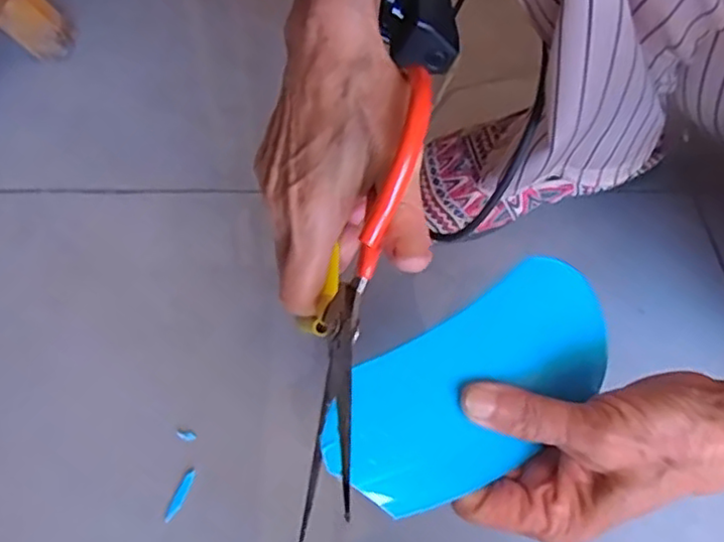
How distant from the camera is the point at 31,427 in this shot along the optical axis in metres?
0.392

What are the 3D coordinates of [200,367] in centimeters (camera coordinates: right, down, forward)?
(-9.9, 5.9, 41.2)

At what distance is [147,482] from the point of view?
1.226 ft

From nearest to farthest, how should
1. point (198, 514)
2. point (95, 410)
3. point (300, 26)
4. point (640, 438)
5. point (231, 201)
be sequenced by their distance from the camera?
point (640, 438), point (300, 26), point (198, 514), point (95, 410), point (231, 201)

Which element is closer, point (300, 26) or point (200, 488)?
point (300, 26)

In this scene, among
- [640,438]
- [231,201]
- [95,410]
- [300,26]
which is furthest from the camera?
[231,201]

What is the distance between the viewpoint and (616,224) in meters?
0.499

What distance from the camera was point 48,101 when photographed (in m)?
0.565

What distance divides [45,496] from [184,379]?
0.315ft

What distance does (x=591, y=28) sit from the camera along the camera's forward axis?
0.247 m

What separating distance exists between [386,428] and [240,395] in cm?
16.6

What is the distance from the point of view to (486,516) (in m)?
0.261

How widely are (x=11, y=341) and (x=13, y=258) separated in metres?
0.069

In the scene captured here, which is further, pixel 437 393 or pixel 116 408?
pixel 116 408

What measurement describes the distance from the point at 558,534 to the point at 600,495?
2.2cm

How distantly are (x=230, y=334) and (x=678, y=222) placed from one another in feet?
1.088

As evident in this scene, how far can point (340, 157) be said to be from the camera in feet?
0.922

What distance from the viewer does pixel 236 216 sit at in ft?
1.558

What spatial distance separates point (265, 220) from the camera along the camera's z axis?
469 mm

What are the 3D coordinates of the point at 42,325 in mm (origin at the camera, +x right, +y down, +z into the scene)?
(-202, 35, 426)

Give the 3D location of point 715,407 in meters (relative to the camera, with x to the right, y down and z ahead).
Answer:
(0.133, 0.052, 0.254)

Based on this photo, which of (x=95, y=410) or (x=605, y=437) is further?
(x=95, y=410)

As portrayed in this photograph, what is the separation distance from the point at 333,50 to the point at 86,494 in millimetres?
273
